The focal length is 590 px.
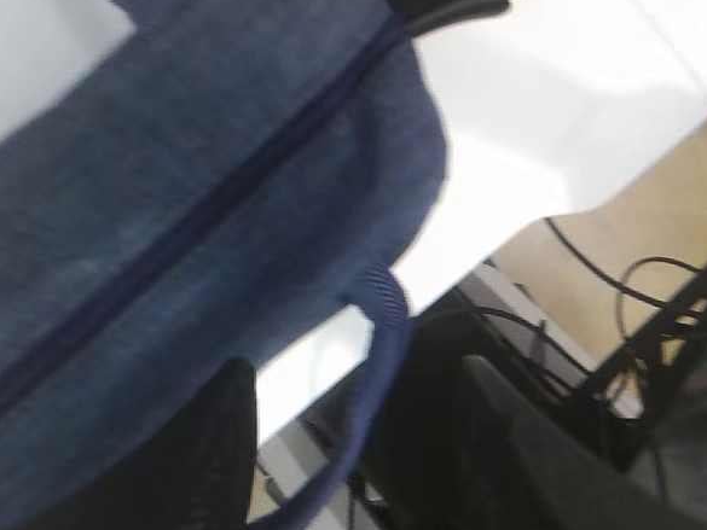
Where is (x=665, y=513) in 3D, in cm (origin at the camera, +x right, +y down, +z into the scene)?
(3.6, 2.9, 7.1)

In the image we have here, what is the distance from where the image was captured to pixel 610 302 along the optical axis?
4.270 feet

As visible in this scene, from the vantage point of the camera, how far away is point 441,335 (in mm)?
722

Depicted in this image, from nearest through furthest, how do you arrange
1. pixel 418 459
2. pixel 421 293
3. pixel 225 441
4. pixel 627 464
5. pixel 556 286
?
pixel 225 441 → pixel 421 293 → pixel 627 464 → pixel 418 459 → pixel 556 286

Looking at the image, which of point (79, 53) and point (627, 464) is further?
point (627, 464)

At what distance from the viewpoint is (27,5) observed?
0.294 metres

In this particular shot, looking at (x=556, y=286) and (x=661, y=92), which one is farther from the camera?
(x=556, y=286)

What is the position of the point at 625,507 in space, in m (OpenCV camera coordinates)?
(0.032, 0.028, 0.071)

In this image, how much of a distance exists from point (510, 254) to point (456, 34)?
89.3cm

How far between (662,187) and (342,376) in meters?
1.139

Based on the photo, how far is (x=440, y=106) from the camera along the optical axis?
36.0cm

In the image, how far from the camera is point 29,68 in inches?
11.76

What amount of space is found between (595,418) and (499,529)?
0.506 m

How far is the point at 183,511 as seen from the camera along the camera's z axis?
72mm

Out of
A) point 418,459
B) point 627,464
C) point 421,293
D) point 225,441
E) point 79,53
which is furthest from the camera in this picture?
point 418,459

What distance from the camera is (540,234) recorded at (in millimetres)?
1214

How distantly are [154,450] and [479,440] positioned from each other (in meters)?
0.053

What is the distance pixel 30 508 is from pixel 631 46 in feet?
1.328

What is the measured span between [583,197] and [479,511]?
33.2 cm

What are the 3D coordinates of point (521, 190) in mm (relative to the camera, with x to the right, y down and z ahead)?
(108, -48, 384)

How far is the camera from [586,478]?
7.8cm

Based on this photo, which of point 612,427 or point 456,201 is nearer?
point 456,201

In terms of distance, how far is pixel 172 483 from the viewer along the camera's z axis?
7.6 centimetres
